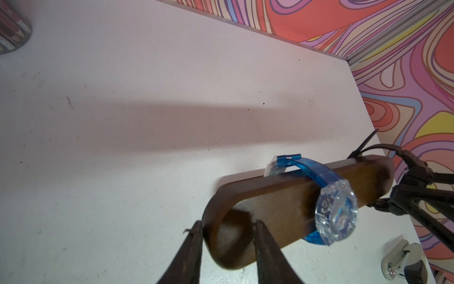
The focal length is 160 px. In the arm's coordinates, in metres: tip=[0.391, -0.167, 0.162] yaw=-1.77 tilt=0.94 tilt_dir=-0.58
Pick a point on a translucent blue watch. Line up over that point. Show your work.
Translucent blue watch: pixel (336, 207)
Going straight down, the gripper lands at: (227, 229)
Offset right in the picture ≈ 0.075 m
Offset up in the picture ≈ 0.011 m
Picture right, in the arm's axes = (cos(yaw), sin(yaw)) = (cos(-1.77), sin(-1.77)) = (-0.198, -0.980)
Picture up, in the arm's axes = (-sin(yaw), cos(yaw)) = (0.980, -0.198)
Move = offset right × picture right + offset up × picture up = 0.075 × (-0.198, -0.980) + 0.011 × (0.980, -0.198) = (-0.004, -0.076) m
Target = tip + move = (0.391, -0.167) + (-0.004, -0.076) = (0.387, -0.243) m
Distance to move = √((-0.004)² + (-0.076)²) = 0.076 m
Lined up already (within 0.02 m)? 0.076 ≥ 0.02, so no
